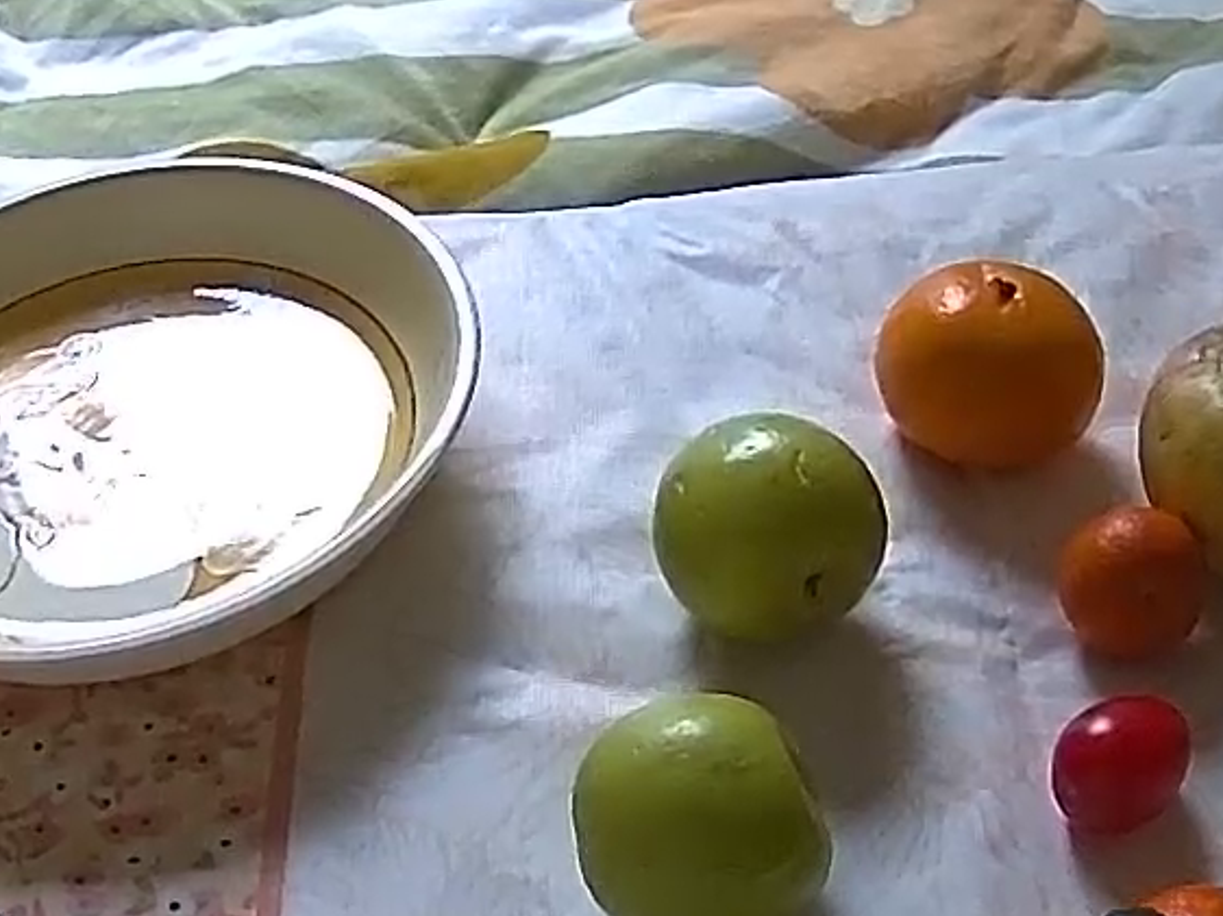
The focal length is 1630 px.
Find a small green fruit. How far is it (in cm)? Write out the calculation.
Pixel: (701, 840)
Opposite edges: (582, 870), (803, 774)
Size in pixels = √((803 − 582)² + (870 − 774)²) = 241 px
Real size ≈ 4.7 cm
Depth = focal length × real size ÷ size in pixels = 1630 × 4.7 ÷ 241 = 31.8 cm
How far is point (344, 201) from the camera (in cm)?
46.3
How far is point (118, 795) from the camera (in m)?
0.365
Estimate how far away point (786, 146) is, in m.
0.840
